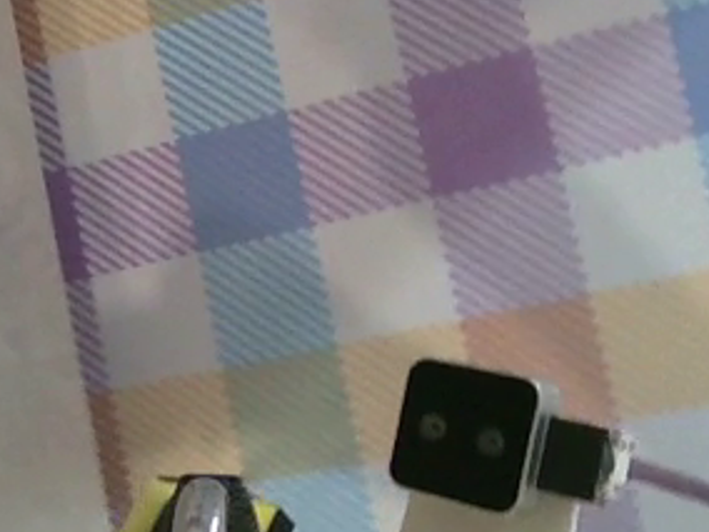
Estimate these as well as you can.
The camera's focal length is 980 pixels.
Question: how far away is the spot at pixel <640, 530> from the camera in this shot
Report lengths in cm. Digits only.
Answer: 69.9

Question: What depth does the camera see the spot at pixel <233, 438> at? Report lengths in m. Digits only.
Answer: 0.724

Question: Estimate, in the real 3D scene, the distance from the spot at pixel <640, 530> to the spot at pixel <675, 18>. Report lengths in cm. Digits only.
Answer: 34.7

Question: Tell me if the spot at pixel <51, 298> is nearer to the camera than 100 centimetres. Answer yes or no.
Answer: Yes

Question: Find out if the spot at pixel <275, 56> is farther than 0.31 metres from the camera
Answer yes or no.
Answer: Yes

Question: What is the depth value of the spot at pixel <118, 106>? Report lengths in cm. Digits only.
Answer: 74.4

